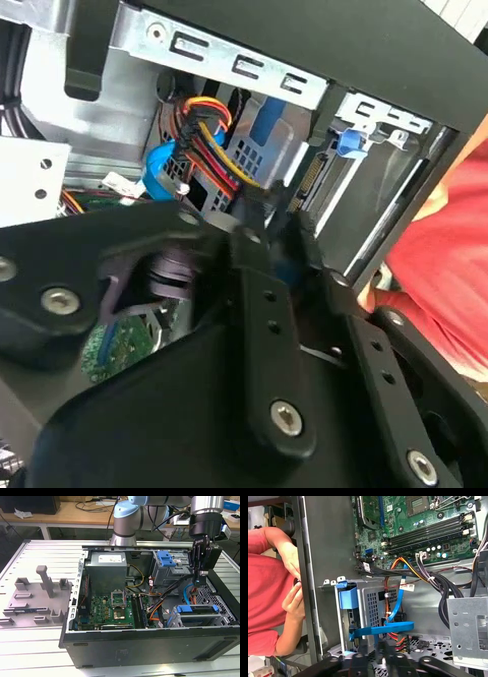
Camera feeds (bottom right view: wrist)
If I drew a straight line from the paler tag seen at <366, 567> to point <483, 543>, how long would it be?
a) 7.4 inches
b) 12.0 inches
a) 7.4 inches
Estimate the camera's range to the white sticker seen at <406, 588>.
a) 10.3 inches
b) 41.7 inches
c) 84.1 inches
d) 20.7 inches
a) 10.3 inches
Report the point-to-point distance between the motherboard seen at <424, 518> and the tiny sticker seen at <389, 508>.
a) 1.4 inches
b) 2.1 inches
c) 3.3 inches
c) 3.3 inches
What distance separates the motherboard seen at <424, 518> from the camera?
a) 10.9 inches
b) 17.4 inches
a) 10.9 inches
From this vantage point, how far off is point <321, 587>?
a) 10.3 inches
b) 16.2 inches
a) 10.3 inches
Depth-wise, the tiny sticker seen at <389, 508> or point <261, 565>: which comes first?
a) point <261, 565>
b) the tiny sticker seen at <389, 508>
b) the tiny sticker seen at <389, 508>
